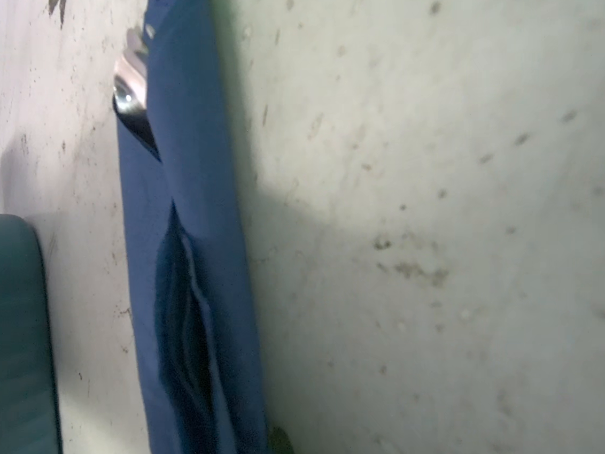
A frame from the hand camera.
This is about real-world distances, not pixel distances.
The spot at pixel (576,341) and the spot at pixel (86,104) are 19.2 centimetres apart.
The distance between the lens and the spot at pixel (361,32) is 7.3 centimetres.
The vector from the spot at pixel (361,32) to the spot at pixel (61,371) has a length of 26.6 centimetres.
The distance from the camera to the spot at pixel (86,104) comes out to 16.3 centimetres.
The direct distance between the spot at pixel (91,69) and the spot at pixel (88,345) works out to 13.6 centimetres.
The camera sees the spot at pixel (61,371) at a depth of 22.2 centimetres.
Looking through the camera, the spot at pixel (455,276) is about 6.6 centimetres away.
